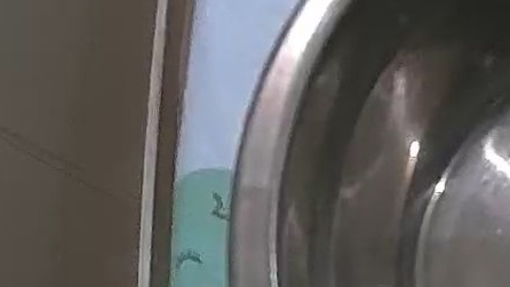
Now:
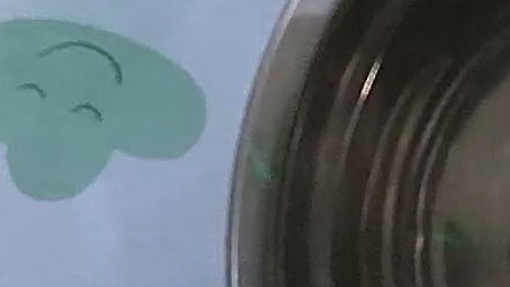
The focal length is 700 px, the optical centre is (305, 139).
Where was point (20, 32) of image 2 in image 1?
out of view
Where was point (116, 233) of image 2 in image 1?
out of view
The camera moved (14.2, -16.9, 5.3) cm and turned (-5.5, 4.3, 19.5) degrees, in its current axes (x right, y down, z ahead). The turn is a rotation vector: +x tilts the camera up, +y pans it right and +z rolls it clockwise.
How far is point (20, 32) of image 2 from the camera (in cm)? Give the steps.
Match in image 1: out of view, so can't triangulate
Depth ≈ 17.4 cm
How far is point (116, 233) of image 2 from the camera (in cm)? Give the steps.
Match in image 1: out of view, so can't triangulate
Depth ≈ 16.7 cm
